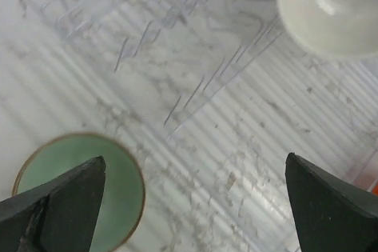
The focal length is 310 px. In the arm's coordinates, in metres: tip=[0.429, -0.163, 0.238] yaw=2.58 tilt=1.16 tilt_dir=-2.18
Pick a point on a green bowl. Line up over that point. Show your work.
Green bowl: pixel (117, 193)
Where the gripper would land: (176, 191)
Gap right in the image ≈ -0.065 m
Gap up in the image ≈ -0.003 m
Image right, in the arm's axes = (cos(yaw), sin(yaw)) = (cos(2.58), sin(2.58)) = (-0.846, 0.533)
Image up, in the arm's axes = (-sin(yaw), cos(yaw)) = (-0.533, -0.846)
Move = gap right × image right + gap up × image up = -0.065 × (-0.846, 0.533) + (-0.003) × (-0.533, -0.846) = (0.057, -0.032) m
Goal = tip + move = (0.429, -0.163) + (0.057, -0.032) = (0.486, -0.195) m
Length of the move = √(0.057² + (-0.032)²) = 0.065 m
Lined up to begin with (within 0.02 m)? 0.065 ≥ 0.02, so no
